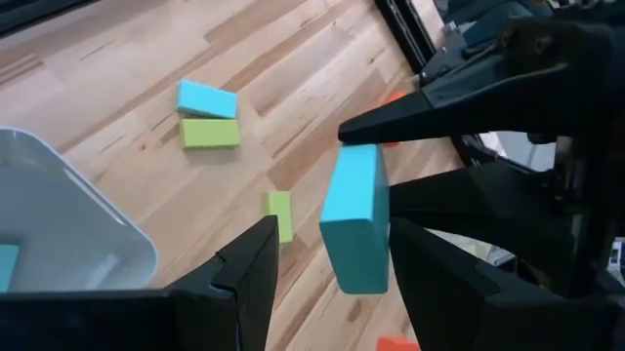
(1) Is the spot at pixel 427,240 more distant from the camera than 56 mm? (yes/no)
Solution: yes
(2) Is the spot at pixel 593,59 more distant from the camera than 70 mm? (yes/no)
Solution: yes
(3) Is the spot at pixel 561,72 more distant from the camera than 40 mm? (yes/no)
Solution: yes
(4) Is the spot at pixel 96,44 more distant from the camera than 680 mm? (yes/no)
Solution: no
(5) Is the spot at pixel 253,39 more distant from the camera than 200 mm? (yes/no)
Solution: yes
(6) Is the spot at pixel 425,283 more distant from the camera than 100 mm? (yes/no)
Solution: no
